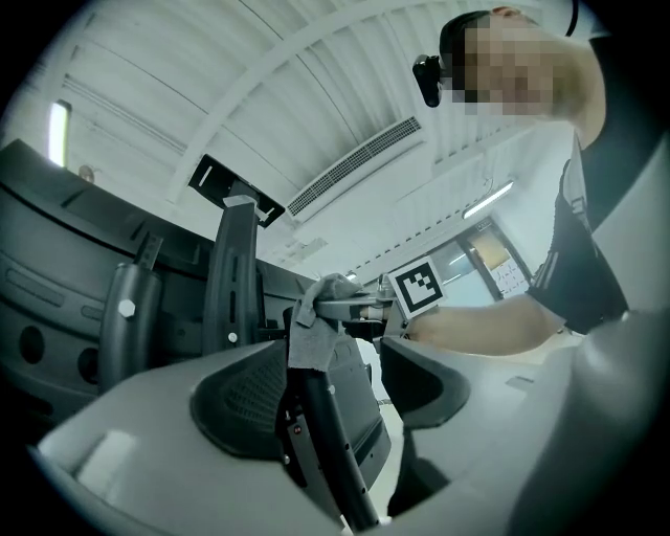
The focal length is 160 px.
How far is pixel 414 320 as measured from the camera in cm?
19.2

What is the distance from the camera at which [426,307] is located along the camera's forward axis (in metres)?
0.185

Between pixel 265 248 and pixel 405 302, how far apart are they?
2.079 metres

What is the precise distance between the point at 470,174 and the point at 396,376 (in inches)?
126.28

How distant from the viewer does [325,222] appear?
5.425ft

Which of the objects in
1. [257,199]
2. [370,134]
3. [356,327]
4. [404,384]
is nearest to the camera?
[404,384]

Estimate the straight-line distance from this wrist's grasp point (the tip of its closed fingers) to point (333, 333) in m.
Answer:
0.135

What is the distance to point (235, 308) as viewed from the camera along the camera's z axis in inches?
7.46

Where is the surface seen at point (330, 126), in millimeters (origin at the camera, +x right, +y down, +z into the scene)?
(-32, -1169, 1081)

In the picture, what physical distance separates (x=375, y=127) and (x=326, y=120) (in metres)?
0.466

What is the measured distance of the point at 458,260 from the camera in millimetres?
3000

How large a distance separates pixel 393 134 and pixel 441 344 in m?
1.461

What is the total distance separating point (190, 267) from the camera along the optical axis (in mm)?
232

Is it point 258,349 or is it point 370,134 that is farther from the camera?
point 370,134

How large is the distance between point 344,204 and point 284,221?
81.0cm

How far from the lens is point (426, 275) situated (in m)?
0.192

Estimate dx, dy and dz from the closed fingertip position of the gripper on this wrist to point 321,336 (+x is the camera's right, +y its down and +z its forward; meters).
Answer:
(-0.026, 0.054, 0.113)

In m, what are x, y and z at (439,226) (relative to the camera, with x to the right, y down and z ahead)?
(2.247, -0.818, 2.984)

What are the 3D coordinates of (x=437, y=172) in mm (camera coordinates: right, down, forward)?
(1294, -1167, 1620)

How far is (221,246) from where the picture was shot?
21.3 centimetres

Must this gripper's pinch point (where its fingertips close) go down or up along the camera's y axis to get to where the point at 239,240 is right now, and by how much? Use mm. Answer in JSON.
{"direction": "up", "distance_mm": 96}

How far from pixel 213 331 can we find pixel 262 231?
6.405ft

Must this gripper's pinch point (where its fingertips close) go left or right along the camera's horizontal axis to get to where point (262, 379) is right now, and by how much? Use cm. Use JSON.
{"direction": "left", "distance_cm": 4.3}

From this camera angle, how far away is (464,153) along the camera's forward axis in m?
1.455

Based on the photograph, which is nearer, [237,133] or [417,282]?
[417,282]

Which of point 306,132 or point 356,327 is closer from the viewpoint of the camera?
point 356,327

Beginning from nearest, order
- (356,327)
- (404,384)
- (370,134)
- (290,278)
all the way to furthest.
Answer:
(404,384)
(356,327)
(290,278)
(370,134)
